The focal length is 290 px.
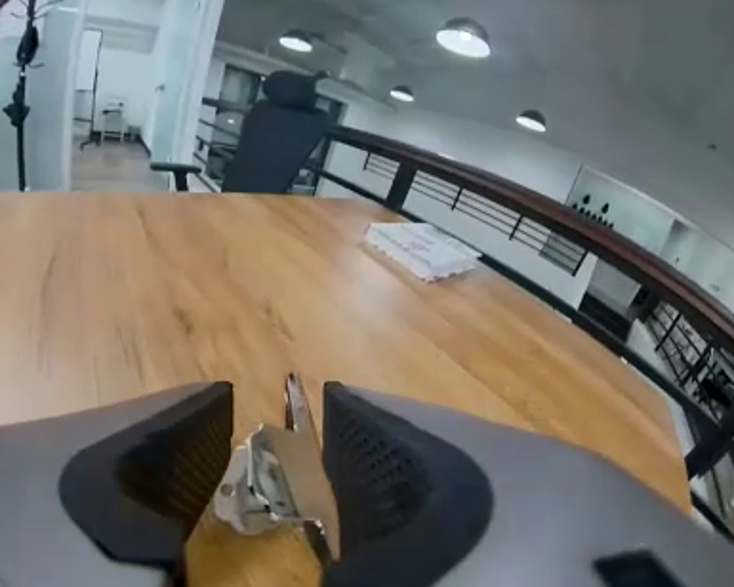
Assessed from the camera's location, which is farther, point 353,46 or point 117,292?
point 353,46

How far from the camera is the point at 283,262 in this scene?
0.433m

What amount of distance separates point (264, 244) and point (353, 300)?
7.01 inches

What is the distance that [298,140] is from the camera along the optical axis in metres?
1.101

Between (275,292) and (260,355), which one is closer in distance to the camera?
(260,355)

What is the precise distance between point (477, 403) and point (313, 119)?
3.823ft

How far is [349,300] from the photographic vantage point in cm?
41.7

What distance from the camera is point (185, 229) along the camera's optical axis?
0.393 m

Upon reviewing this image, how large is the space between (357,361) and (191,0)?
3727 mm

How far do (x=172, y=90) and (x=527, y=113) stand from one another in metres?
6.355

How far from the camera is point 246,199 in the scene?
0.607m

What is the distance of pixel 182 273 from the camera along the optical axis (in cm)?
30.9

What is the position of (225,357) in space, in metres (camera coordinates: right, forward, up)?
(-0.125, 0.246, -0.063)

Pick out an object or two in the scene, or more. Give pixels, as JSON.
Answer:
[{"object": "metal clip", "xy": [256, 485]}]

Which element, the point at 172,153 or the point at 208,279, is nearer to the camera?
the point at 208,279

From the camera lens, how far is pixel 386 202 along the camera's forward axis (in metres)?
1.170

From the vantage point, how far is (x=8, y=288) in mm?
153

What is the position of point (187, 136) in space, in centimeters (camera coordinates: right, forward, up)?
(-173.6, 224.9, 157.9)
